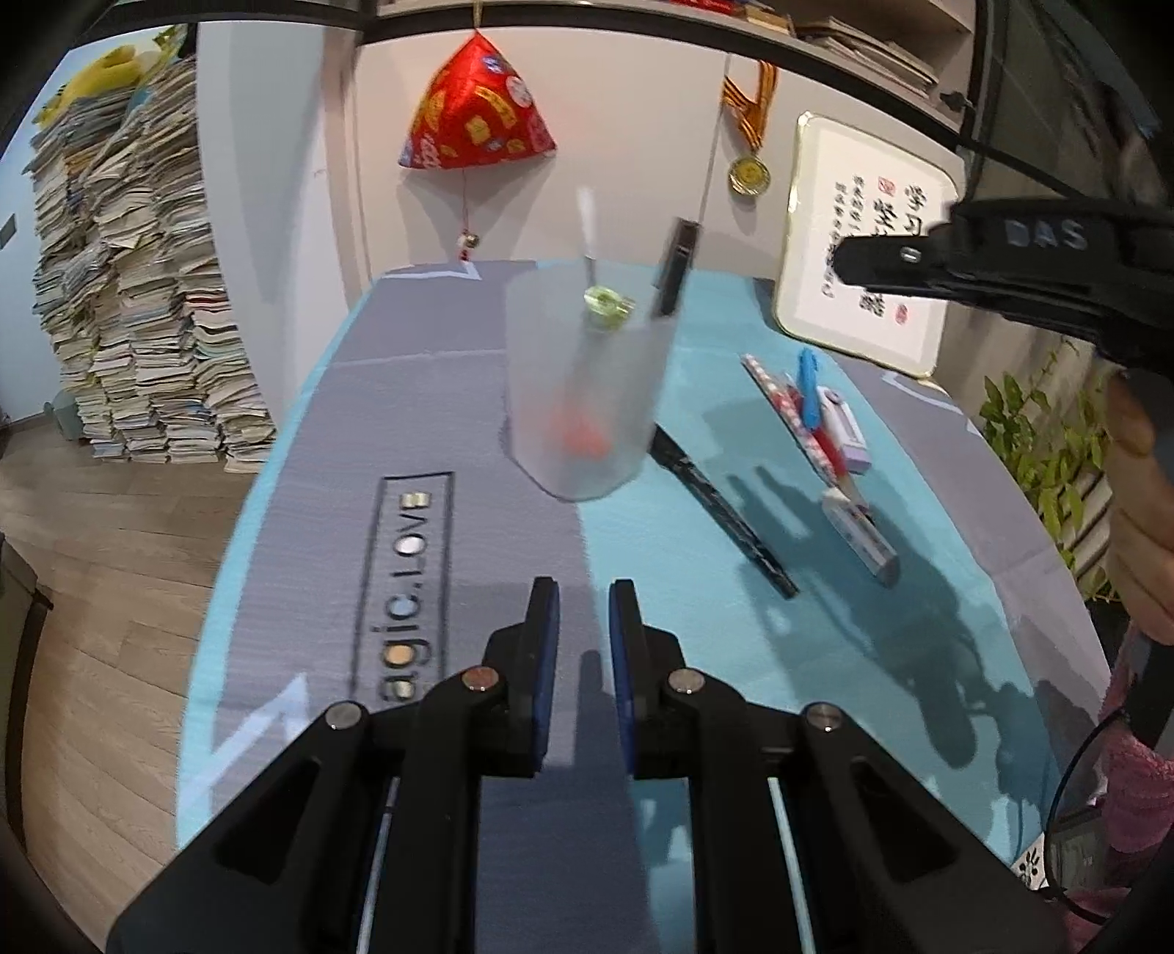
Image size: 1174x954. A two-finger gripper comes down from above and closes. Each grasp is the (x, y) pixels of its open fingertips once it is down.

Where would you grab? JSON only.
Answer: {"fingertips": [[765, 414], [871, 445]]}

